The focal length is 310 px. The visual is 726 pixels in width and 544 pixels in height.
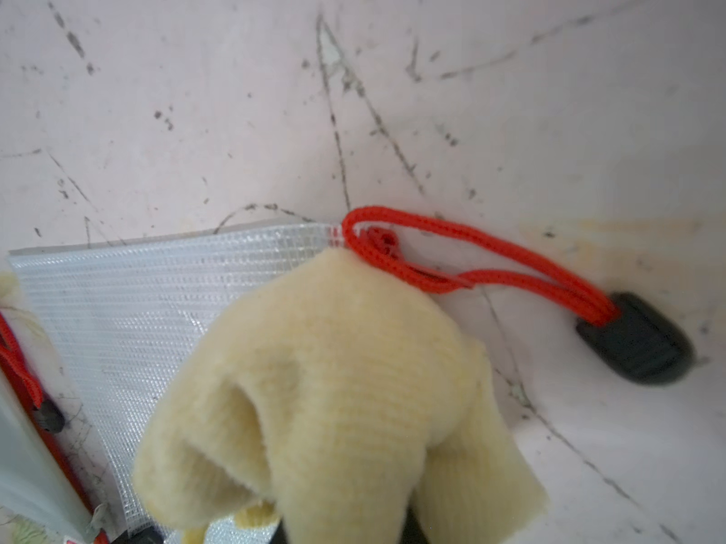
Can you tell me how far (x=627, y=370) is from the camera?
7.6 cm

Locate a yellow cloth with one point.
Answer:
(333, 377)

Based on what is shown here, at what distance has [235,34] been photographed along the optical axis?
74 mm

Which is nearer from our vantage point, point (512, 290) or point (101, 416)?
point (512, 290)

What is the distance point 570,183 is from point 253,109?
7.8 centimetres

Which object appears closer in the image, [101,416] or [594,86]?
[594,86]

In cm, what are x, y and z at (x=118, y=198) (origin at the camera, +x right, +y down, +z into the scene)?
(-8.6, -2.4, 10.0)

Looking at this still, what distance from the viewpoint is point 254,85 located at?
3.03 inches

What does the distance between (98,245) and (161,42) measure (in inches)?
2.97

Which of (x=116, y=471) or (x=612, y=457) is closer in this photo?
(x=612, y=457)

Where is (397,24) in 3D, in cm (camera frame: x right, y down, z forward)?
(0.7, -5.0, 6.6)

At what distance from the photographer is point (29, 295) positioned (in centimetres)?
13.3

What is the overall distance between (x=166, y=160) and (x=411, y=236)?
0.257ft

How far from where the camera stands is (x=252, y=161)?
8.4 cm

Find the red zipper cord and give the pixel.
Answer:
[475,254]

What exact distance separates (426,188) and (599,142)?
0.115 feet

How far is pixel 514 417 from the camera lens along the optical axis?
0.309ft

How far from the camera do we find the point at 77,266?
0.117m

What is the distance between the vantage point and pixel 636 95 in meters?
0.063
